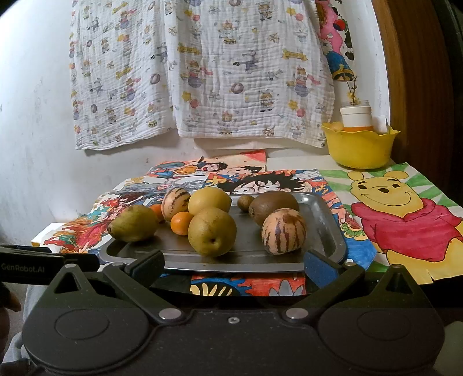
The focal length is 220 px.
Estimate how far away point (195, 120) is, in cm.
58.2
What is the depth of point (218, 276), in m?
0.21
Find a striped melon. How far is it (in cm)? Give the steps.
Pixel: (175, 199)
Opposite edges: (161, 212), (189, 193)
Apparent span = √((189 − 161)² + (212 − 193)²) = 34 px
Real span ≈ 5.2 cm
Depth = focal length × real span ÷ apparent span = 220 × 5.2 ÷ 34 = 33.6 cm
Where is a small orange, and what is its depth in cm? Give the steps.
Pixel: (181, 222)
Opposite edges: (176, 234), (184, 211)
Apparent span = √((184 − 176)² + (234 − 211)²) = 24 px
Real span ≈ 3.3 cm
Depth = focal length × real span ÷ apparent span = 220 × 3.3 ÷ 24 = 30.2 cm
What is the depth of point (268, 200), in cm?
26.8
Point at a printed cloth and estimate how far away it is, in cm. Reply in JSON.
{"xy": [202, 66], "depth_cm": 54.0}
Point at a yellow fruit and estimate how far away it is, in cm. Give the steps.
Pixel: (208, 199)
Opposite edges: (188, 202), (230, 198)
Apparent span = √((230 − 188)² + (202 − 198)²) = 42 px
Real span ≈ 6.1 cm
Depth = focal length × real span ÷ apparent span = 220 × 6.1 ÷ 42 = 32.0 cm
